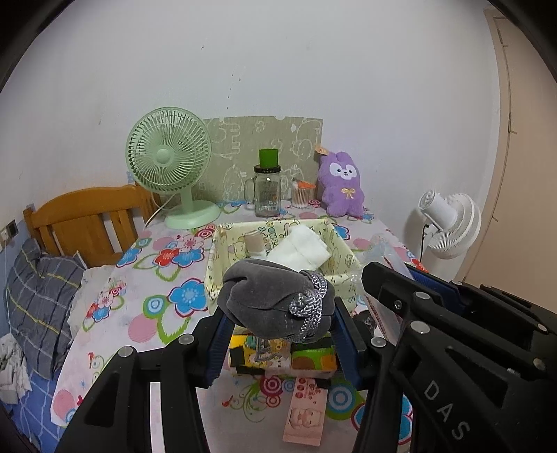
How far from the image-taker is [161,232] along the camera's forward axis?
519 mm

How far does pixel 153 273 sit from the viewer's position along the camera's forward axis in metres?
0.378

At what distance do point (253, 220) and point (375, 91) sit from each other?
612 mm

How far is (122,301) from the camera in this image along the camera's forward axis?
0.304 meters

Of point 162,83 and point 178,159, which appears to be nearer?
point 178,159

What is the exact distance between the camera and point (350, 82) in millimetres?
528

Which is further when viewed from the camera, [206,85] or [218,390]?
[206,85]

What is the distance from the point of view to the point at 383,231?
547 millimetres

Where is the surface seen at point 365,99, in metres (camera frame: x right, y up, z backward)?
(0.287, 0.488, -0.563)

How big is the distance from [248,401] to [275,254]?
223mm

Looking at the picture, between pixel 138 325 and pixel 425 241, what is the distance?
3.039ft

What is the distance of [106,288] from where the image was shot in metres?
0.323

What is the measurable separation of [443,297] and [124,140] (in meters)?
0.846

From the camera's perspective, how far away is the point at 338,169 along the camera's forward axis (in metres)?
0.605

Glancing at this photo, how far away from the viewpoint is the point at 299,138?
0.624 m

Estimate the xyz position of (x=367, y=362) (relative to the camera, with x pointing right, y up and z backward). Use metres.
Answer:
(0.032, -0.044, -0.066)

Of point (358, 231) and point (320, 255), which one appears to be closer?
point (320, 255)

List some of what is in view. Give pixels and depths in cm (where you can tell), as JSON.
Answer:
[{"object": "grey drawstring pouch", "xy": [275, 303], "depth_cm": 8.5}, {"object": "green fan", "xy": [171, 164], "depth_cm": 40.5}, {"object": "yellow fabric basket", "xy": [212, 279], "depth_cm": 24.3}, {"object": "pink packet", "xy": [306, 415], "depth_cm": 17.4}, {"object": "green lid", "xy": [268, 158], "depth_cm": 52.6}, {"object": "wooden chair", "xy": [87, 223]}]
